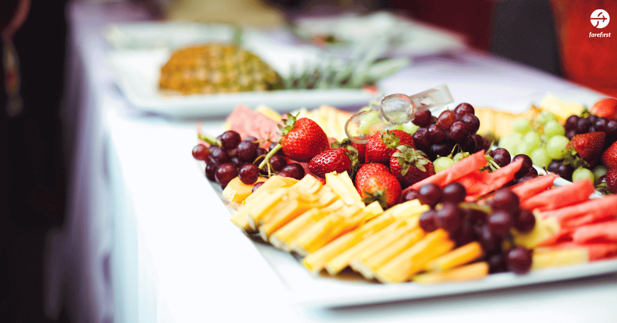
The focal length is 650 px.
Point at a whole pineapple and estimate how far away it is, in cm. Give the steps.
Pixel: (216, 70)
Opposite edges: (161, 69), (279, 76)
Span in the image = sqrt((279 - 161)^2 + (76 - 69)^2) = 118 px
True span: about 17.8 cm
Distance from the camera = focal length * true span / span in the image = 650 * 17.8 / 118 = 98.1 cm
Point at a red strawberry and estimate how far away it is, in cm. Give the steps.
Pixel: (302, 138)
Opposite edges: (278, 126), (325, 149)
Span in the image = sqrt((325 - 278)^2 + (149 - 126)^2) = 52 px
True span: about 4.9 cm
Distance from the camera = focal length * true span / span in the image = 650 * 4.9 / 52 = 61.3 cm
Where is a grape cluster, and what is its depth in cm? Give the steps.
Pixel: (479, 223)
Opposite edges: (409, 193), (531, 252)
Span in the image = sqrt((531 - 409)^2 + (252 - 193)^2) = 136 px
True span: about 9.6 cm
Distance from the camera = focal length * true span / span in the image = 650 * 9.6 / 136 = 45.9 cm
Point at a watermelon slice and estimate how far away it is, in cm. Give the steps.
Pixel: (559, 195)
Opposite edges: (521, 206), (595, 187)
Span in the image = sqrt((595 - 521)^2 + (206 - 187)^2) = 76 px
True span: about 5.8 cm
Distance from the camera = focal length * true span / span in the image = 650 * 5.8 / 76 = 49.6 cm
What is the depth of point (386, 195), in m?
0.531
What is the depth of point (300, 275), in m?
0.479
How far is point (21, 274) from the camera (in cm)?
125.7
